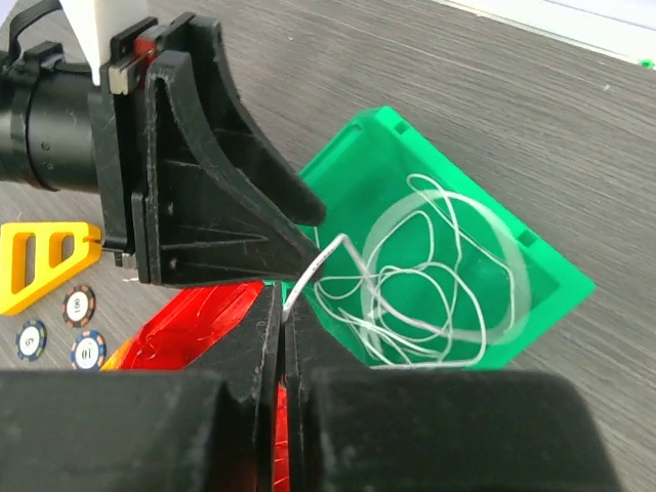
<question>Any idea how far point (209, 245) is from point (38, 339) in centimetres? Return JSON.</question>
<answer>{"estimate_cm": 31.9}</answer>
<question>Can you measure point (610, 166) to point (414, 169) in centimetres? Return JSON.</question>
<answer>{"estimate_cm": 12.4}</answer>
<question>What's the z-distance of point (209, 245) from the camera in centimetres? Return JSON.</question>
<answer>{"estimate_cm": 20.0}</answer>
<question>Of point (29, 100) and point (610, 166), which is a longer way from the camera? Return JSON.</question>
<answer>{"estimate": "point (610, 166)"}</answer>
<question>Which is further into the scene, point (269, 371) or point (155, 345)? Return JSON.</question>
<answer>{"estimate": "point (155, 345)"}</answer>
